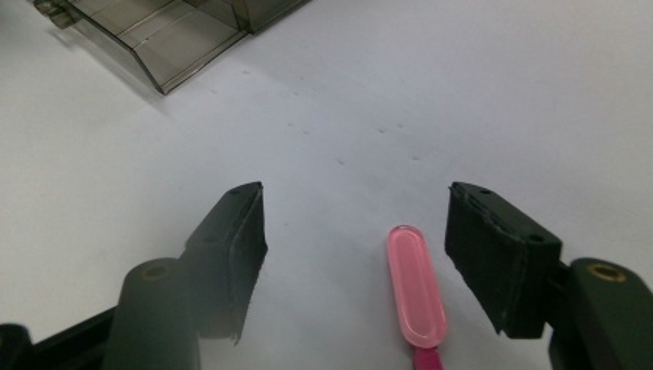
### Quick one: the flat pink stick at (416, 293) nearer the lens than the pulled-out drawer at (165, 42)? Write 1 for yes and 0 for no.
1

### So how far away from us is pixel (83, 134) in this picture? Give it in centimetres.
Around 18.0 centimetres.

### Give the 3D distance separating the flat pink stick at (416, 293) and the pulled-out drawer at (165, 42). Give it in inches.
8.5 inches or so.

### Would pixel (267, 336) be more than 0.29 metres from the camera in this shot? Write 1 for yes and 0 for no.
0

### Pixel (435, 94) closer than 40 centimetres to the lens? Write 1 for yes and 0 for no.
1

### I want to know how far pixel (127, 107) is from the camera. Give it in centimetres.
That's 18.9 centimetres.

